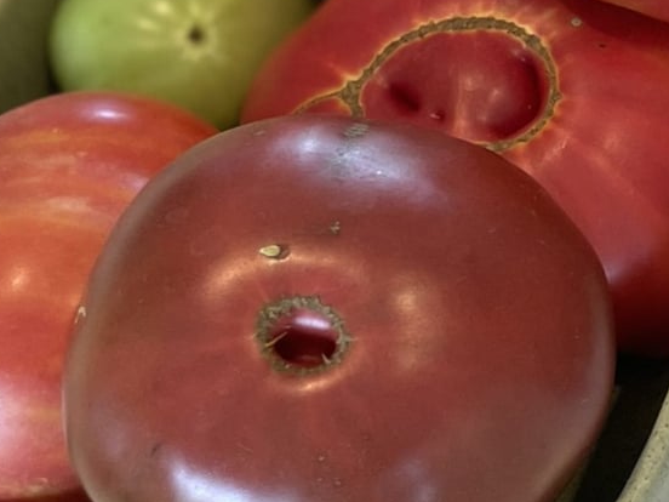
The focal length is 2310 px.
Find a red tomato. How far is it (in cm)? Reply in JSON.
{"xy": [336, 359], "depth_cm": 37.0}
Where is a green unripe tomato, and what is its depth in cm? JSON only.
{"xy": [175, 18], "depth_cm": 51.1}
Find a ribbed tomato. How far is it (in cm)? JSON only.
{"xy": [548, 104], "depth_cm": 43.4}
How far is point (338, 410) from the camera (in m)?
0.367
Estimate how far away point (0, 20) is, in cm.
49.3
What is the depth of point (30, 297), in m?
0.417
